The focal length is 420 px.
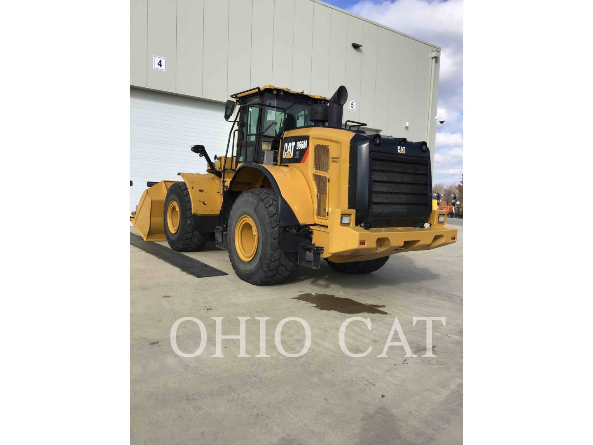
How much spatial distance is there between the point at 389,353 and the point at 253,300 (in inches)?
74.3

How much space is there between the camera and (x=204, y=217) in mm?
7730

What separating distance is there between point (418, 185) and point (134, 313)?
12.3 feet

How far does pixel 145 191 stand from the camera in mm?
9133

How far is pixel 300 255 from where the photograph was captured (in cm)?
521

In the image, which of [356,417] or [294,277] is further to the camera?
[294,277]

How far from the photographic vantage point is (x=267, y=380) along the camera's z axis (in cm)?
299

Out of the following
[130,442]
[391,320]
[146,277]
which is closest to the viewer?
[130,442]

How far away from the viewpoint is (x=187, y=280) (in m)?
5.76

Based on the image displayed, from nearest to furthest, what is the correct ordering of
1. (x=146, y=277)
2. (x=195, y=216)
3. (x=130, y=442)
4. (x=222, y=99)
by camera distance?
(x=130, y=442)
(x=146, y=277)
(x=195, y=216)
(x=222, y=99)

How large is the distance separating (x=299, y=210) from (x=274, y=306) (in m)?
1.24

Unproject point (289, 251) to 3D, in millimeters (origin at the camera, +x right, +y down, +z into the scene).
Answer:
(-86, 361, 5340)

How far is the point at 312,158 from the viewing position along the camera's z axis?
5.42 meters

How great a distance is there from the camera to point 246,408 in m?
2.61

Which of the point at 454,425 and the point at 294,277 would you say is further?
the point at 294,277

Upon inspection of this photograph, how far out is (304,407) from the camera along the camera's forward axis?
2654 mm

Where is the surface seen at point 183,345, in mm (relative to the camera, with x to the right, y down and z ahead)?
(-953, 1029, 3553)

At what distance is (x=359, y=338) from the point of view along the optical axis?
3.90 metres

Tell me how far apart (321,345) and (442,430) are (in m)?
1.38

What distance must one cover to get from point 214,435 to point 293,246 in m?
3.18

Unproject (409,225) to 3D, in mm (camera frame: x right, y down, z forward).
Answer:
(1484, 40, 5535)

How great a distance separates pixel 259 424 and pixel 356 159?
10.8ft

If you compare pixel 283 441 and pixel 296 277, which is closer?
pixel 283 441
